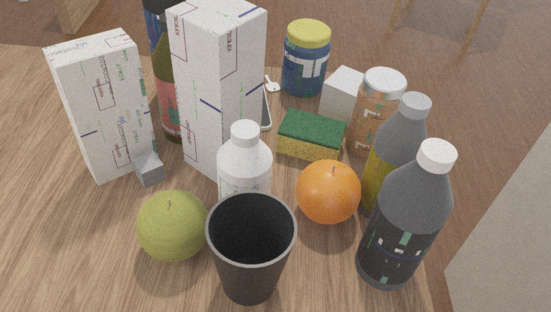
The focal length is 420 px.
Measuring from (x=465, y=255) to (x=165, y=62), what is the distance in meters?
0.958

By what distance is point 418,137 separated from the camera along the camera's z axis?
1.417 ft

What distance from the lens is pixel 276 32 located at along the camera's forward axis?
2.132 meters

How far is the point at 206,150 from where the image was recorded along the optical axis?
51.8 cm

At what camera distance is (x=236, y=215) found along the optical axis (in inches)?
16.76

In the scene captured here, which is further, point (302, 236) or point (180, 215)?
point (302, 236)

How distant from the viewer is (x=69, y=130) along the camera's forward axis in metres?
0.599

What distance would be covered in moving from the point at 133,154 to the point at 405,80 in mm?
358

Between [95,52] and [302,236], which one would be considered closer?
[95,52]

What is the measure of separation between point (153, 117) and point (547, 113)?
1804 mm

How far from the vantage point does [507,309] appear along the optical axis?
903 millimetres

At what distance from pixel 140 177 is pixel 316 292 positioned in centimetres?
25.8

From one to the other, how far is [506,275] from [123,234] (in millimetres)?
827

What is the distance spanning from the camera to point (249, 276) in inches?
14.56

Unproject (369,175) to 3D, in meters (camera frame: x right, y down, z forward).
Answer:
(0.109, 0.022, 0.486)

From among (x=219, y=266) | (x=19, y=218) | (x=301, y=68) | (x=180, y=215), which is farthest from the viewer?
(x=301, y=68)

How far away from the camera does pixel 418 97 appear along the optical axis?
0.423 meters

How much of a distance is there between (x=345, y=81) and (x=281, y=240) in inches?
11.68

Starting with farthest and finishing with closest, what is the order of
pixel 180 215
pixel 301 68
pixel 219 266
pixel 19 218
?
pixel 301 68 > pixel 19 218 > pixel 180 215 > pixel 219 266

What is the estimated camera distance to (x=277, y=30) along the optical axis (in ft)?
7.027

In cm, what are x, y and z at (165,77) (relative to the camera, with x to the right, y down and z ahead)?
(-13.5, -9.7, 51.3)

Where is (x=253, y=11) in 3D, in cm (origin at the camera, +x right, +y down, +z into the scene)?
(-2.2, -14.7, 42.4)
